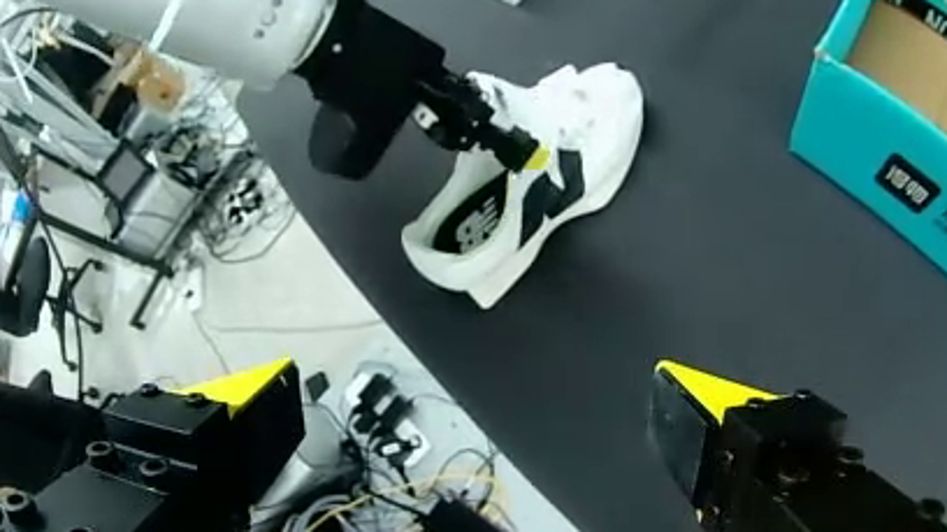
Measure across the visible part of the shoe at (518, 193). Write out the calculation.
Actual span: about 24.5 cm
Opposite edges: (473, 298), (574, 68)
Apparent span = sqrt((574 - 473)^2 + (298 - 68)^2) = 251 px
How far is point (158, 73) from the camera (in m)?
2.393
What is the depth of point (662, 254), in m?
0.446
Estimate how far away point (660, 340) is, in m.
0.415
